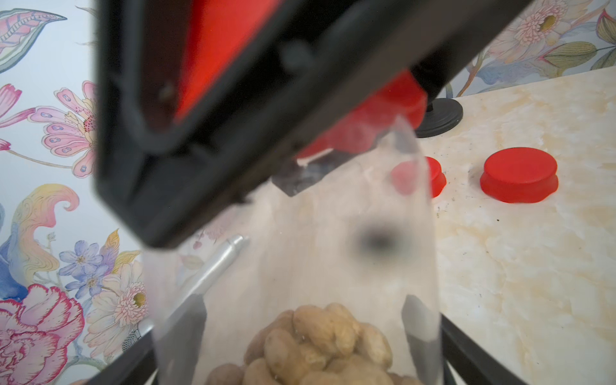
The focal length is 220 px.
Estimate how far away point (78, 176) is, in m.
0.321
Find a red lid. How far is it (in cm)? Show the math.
Location: (518, 178)
Opposite edges: (519, 147), (519, 202)
Size in the image = 202 - 147 = 55 px
Actual size ~ 6.9 cm
Distance = focal length * actual size / size in the image = 220 * 6.9 / 55 = 27.6 cm
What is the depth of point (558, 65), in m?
0.417
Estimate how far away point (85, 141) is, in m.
0.327
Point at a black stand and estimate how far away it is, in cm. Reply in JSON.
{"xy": [443, 111], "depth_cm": 42.8}
